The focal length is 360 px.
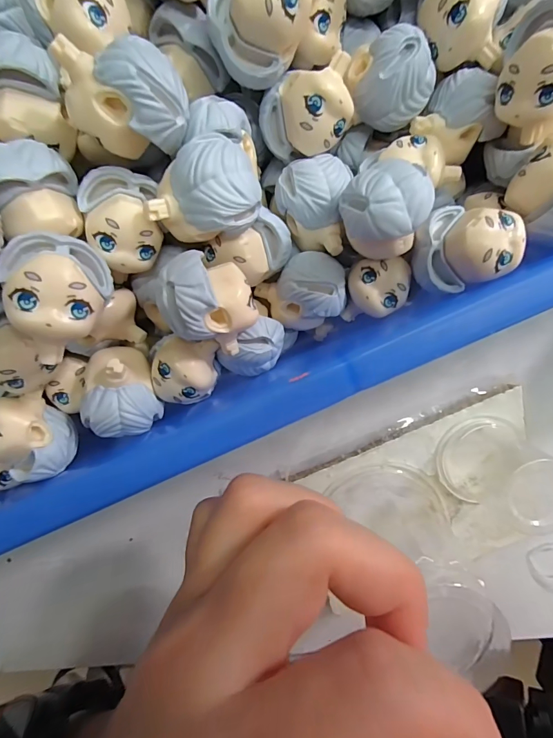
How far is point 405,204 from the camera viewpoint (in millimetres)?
92

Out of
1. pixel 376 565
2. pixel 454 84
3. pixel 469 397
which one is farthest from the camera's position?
pixel 469 397

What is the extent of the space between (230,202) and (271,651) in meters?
0.10

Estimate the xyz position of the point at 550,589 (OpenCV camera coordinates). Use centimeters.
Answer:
(13.5, 10.9, 17.9)

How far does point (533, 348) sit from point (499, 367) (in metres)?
0.02

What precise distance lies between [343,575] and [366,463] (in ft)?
0.28

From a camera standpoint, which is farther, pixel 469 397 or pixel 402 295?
pixel 469 397

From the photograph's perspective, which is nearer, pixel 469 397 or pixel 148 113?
pixel 148 113

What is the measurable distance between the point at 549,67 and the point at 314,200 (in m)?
0.06

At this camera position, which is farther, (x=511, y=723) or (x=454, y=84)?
(x=511, y=723)

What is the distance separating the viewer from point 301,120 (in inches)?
3.98

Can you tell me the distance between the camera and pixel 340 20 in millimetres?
104

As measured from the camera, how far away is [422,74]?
10.2 centimetres

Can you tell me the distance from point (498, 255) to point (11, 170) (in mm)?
121

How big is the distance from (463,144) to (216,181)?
81 millimetres

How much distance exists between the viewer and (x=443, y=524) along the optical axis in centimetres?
16.3

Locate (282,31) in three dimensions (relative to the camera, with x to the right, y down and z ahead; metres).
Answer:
(0.002, -0.083, 0.090)

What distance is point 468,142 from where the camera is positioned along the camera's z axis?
0.11 meters

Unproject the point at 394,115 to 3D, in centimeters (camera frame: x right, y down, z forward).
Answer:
(3.5, -7.5, 10.8)

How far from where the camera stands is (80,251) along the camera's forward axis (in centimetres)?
9.1

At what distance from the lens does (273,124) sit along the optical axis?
4.30 inches

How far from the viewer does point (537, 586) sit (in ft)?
0.58

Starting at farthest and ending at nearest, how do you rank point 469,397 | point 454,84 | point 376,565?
point 469,397, point 454,84, point 376,565
